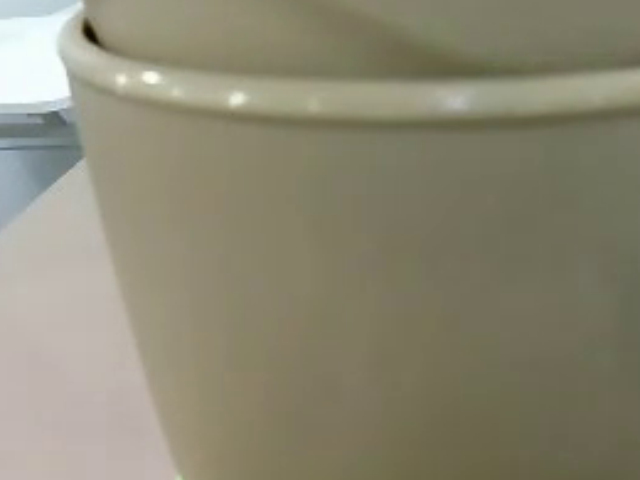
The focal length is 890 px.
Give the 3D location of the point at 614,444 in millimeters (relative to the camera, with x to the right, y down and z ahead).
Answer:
(25, 18, 72)

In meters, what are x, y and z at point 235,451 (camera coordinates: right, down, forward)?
(-0.008, 0.019, 0.081)

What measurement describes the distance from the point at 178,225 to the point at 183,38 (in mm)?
15

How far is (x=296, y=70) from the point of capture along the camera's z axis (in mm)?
60

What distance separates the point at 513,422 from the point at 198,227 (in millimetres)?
29

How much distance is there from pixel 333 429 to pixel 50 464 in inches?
15.34

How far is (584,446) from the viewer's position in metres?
0.07

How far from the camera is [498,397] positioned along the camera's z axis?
0.225 ft

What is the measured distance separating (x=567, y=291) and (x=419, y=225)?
1.2cm

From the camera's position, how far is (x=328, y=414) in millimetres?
72

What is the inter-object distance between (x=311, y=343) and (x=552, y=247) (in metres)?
0.02

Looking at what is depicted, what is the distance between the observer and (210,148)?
0.06m

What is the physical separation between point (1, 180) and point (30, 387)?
1.99 m

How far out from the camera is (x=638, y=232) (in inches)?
2.39

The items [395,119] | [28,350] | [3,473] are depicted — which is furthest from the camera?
[28,350]

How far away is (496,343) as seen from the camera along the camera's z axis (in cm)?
6.6

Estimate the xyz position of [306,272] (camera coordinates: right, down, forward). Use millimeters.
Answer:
(-1, 2, 65)

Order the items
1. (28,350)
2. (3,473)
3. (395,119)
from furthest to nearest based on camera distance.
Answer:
(28,350) > (3,473) > (395,119)

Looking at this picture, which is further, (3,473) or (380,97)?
(3,473)

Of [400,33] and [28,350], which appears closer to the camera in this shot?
[400,33]

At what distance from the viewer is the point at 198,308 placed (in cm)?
7.2

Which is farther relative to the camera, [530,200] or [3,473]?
[3,473]

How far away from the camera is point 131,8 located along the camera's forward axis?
6.4 cm
